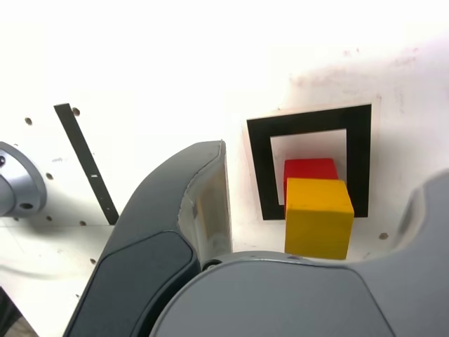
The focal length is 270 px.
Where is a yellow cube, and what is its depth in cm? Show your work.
Location: (318, 210)
Endpoints: (285, 217), (352, 220)
Span in the image = √((352 − 285)² + (220 − 217)²) = 67 px
Physical span ≈ 4.2 cm
Depth = focal length × physical span ÷ span in the image = 270 × 4.2 ÷ 67 = 16.9 cm
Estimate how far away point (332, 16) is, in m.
0.19
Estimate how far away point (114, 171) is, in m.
0.29
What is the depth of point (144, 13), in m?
0.21
